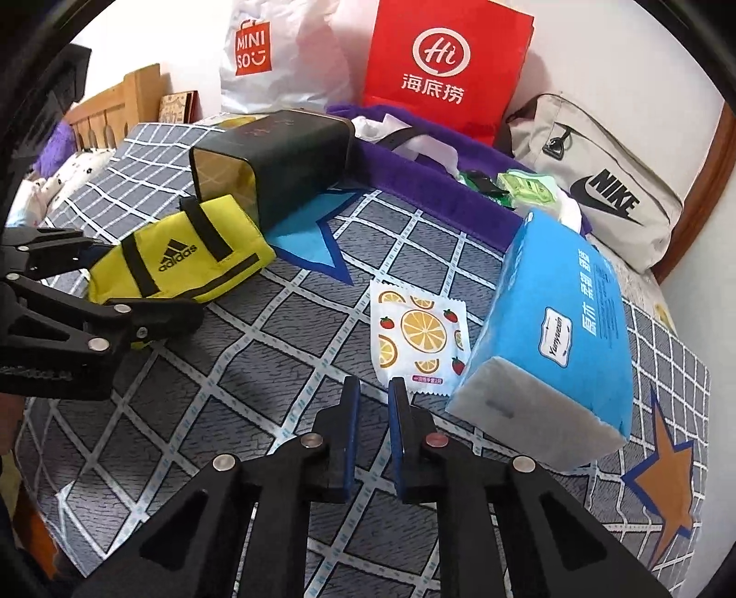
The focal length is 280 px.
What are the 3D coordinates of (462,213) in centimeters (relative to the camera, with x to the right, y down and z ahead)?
(7.5, -8.4, 22.2)

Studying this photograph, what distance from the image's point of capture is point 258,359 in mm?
130

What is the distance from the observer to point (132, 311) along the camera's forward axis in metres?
0.081

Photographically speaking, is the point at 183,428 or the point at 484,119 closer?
the point at 183,428

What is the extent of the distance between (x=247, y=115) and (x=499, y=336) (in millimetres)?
520

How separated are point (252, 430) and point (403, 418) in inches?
2.69

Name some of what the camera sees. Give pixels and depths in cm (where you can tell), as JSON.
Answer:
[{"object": "wooden headboard", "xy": [124, 101]}, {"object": "blue tissue pack", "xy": [557, 331], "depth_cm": 10.1}, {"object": "fruit-print sachet", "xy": [416, 336], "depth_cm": 15.8}]

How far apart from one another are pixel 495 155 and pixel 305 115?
0.892 feet

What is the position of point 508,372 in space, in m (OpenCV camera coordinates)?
(0.049, 0.022, 0.094)

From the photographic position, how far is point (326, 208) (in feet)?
0.716

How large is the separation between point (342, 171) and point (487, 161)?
0.750 feet

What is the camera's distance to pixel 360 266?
183mm

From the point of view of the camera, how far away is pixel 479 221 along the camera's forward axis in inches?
8.59

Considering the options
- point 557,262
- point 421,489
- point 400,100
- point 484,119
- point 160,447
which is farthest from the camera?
point 400,100

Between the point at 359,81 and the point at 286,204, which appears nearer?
the point at 286,204

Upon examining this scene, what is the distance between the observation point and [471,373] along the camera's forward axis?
4.38 inches

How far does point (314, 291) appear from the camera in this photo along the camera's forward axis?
164mm

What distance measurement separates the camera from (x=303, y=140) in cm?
17.0
